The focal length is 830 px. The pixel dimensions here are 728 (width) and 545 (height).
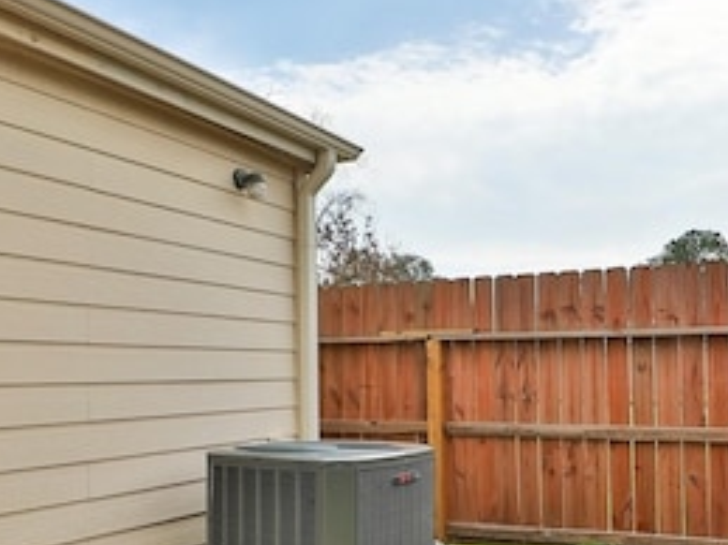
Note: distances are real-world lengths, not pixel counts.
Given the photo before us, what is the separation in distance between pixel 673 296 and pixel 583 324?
58 centimetres

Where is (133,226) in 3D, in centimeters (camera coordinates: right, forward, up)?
(-110, 404, 20)

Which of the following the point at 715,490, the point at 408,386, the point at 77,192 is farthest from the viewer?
the point at 408,386

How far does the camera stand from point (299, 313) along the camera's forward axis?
16.8 feet

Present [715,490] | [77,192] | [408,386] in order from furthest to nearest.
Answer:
[408,386], [715,490], [77,192]

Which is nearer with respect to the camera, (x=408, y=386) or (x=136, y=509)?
(x=136, y=509)

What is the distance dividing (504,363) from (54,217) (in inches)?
122

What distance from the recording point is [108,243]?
3897 millimetres

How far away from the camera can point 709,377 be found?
4.94m

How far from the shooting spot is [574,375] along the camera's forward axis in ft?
17.5

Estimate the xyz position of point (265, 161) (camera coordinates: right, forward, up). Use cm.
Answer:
(-57, 496, 62)

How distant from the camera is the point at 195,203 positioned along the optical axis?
4.42 m

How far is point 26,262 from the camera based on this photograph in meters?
3.50

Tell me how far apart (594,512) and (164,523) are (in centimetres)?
278

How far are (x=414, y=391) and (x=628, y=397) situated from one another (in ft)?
4.90

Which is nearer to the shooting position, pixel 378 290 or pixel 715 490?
pixel 715 490

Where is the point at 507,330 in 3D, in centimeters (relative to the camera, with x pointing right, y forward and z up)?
(98, 559, -41)

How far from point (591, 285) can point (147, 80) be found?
9.82 ft

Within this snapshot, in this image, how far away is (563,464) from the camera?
5.32 metres

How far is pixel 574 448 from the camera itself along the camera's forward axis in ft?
17.4

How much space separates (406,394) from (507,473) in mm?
922

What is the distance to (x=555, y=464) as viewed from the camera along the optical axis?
5.35 m
